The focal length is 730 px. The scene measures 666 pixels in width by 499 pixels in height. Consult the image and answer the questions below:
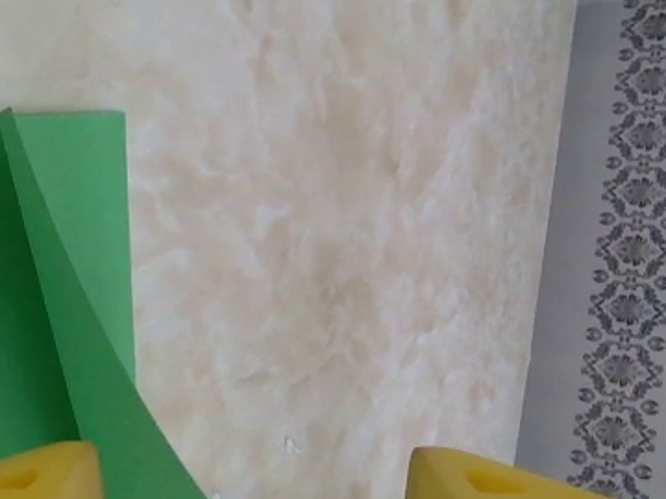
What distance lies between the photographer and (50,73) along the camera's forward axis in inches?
7.16

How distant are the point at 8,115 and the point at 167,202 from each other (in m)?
0.077

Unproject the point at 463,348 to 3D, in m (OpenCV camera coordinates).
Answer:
(0.090, 0.069, 0.526)

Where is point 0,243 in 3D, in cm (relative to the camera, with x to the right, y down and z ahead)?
(-8.3, -0.1, 17.3)

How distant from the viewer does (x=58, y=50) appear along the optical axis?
0.600 feet

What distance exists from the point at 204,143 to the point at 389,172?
15.8 cm

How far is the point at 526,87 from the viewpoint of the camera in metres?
0.613

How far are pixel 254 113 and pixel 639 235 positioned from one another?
588mm

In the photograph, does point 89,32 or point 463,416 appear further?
point 463,416

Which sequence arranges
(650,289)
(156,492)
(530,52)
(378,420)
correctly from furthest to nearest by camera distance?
(650,289), (530,52), (378,420), (156,492)

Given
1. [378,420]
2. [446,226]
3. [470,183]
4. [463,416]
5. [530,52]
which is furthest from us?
[530,52]

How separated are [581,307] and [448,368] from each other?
0.311 m

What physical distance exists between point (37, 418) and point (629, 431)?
0.651 metres

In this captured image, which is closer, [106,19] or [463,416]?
[106,19]

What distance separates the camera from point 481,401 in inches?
22.96

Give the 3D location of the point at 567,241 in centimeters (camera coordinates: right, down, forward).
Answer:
(23.8, -1.0, 77.8)

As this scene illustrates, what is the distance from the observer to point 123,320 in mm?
216

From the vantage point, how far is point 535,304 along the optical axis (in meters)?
0.711

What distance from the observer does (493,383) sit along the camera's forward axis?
0.606 metres

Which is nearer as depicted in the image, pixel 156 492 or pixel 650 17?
pixel 156 492

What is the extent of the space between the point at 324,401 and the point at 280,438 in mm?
39

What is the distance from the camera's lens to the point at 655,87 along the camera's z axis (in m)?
0.777

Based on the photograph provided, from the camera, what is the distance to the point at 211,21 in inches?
9.43
